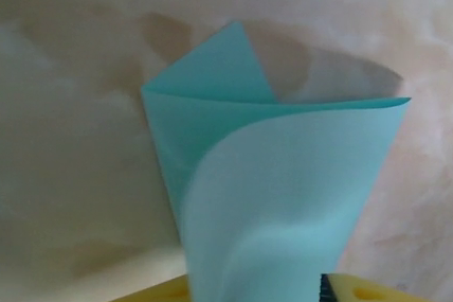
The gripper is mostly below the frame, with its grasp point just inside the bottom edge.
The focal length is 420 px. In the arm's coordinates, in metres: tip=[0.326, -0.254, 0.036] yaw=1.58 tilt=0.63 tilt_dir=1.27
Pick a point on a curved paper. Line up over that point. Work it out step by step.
Curved paper: pixel (276, 199)
Where the gripper would land: (234, 242)
Offset right in the image ~ 0.012 m
Offset up in the image ~ 0.010 m
Image right, in the arm's axes = (cos(yaw), sin(yaw)) = (cos(1.58), sin(1.58)) = (-0.009, 1.000)
Image up, in the arm's axes = (-sin(yaw), cos(yaw)) = (-1.000, -0.009)
Move = offset right * image right + offset up * image up = 0.012 * (-0.009, 1.000) + 0.010 * (-1.000, -0.009) = (-0.010, 0.012) m
Goal = tip + move = (0.326, -0.254) + (-0.010, 0.012) = (0.316, -0.242) m
Distance to move = sqrt((-0.010)**2 + 0.012**2) = 0.016 m
Lined up already (within 0.02 m)? 0.016 < 0.02, so yes
